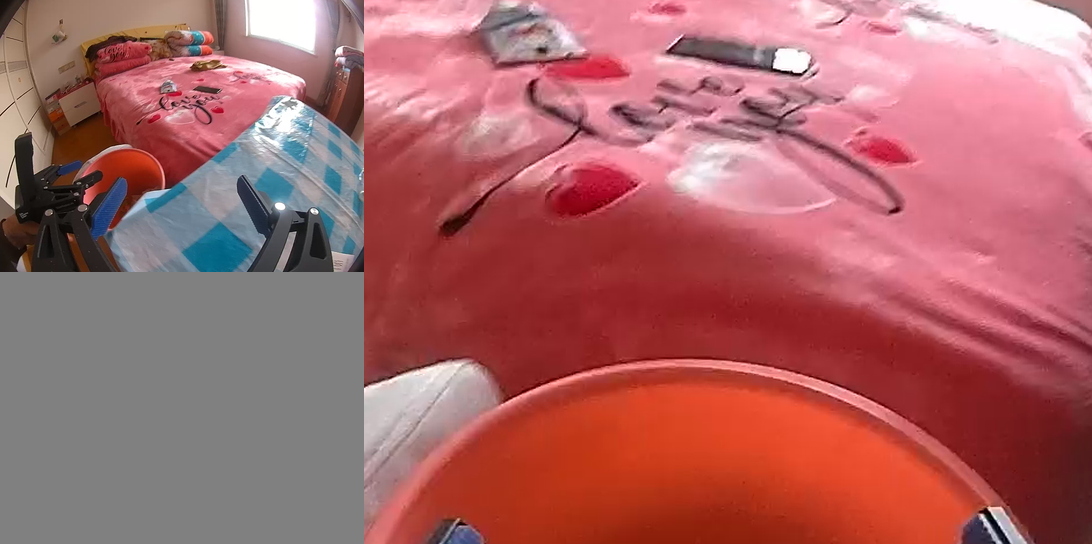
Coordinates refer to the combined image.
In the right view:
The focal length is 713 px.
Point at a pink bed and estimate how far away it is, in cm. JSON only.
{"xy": [616, 136], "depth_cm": 46.0}
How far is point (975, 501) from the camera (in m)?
0.23
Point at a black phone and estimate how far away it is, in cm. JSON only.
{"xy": [738, 52], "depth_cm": 67.8}
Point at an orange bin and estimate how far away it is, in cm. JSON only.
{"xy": [686, 461], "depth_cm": 26.4}
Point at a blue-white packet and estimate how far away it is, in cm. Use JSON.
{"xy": [529, 33], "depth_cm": 61.5}
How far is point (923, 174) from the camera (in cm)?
49.2
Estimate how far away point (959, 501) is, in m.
0.23
